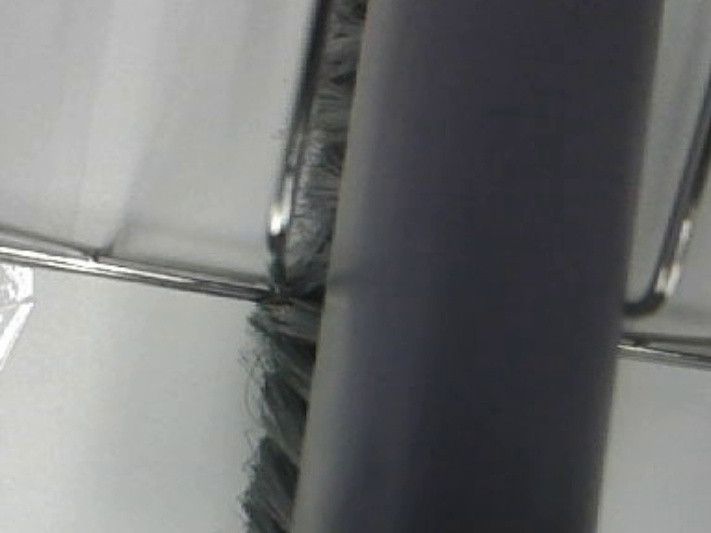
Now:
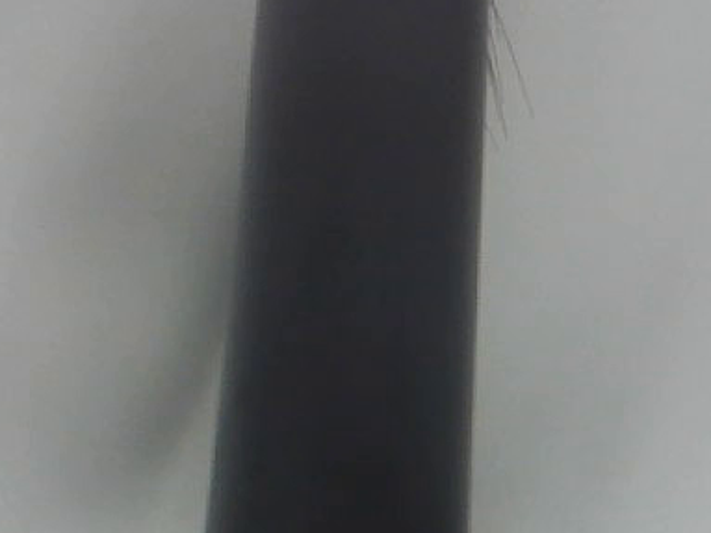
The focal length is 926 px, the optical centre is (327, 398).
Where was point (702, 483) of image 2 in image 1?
out of view
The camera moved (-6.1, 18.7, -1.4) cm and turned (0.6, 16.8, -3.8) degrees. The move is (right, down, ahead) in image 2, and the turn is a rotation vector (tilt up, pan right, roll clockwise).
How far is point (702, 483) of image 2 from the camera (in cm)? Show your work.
Same point in image 1: out of view, so can't triangulate
Estimated depth ~ 27.9 cm
